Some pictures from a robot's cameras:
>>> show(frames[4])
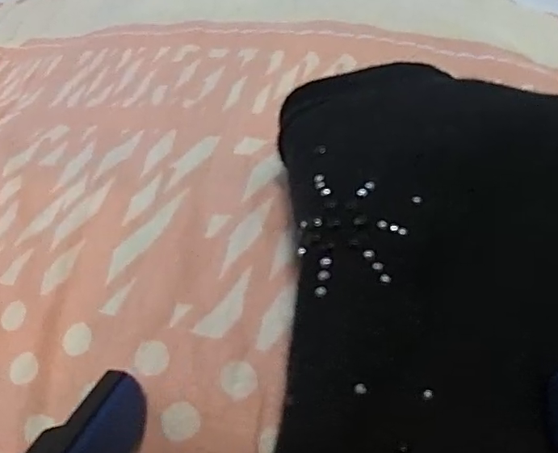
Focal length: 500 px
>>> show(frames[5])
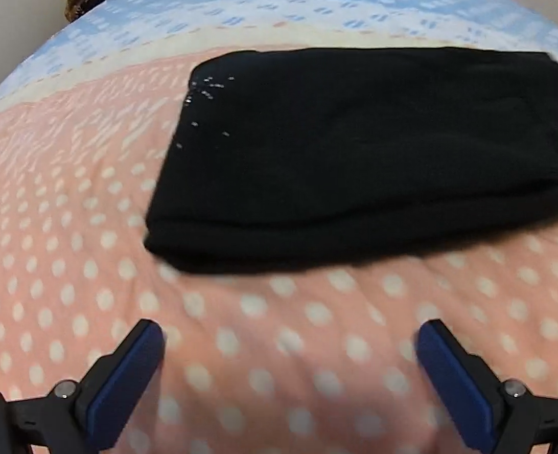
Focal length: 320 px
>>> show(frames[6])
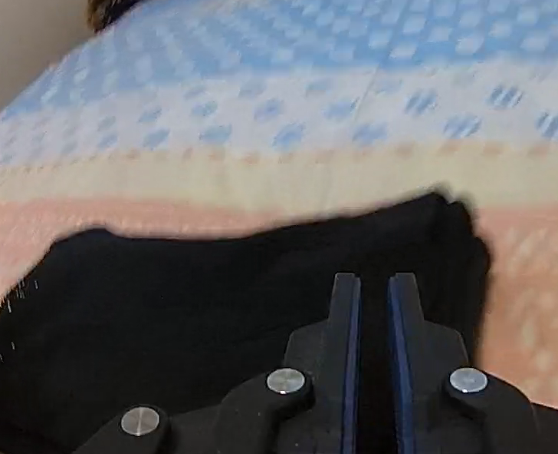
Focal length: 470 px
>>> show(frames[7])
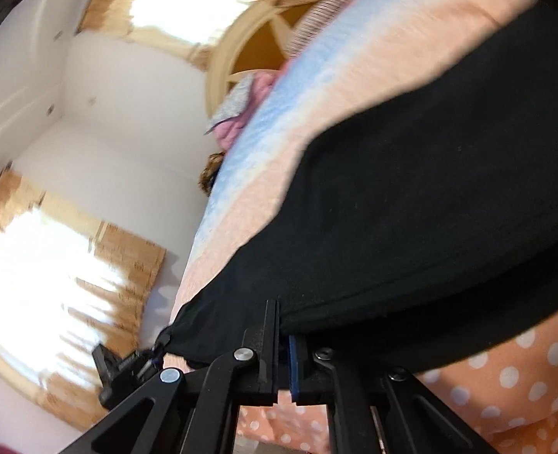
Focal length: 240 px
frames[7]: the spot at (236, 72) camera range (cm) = 158.8
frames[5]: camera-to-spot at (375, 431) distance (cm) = 9.0
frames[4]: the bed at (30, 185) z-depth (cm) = 17.1
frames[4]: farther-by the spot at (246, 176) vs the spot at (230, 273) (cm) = 2.3
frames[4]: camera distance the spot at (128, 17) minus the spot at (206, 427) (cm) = 13.5
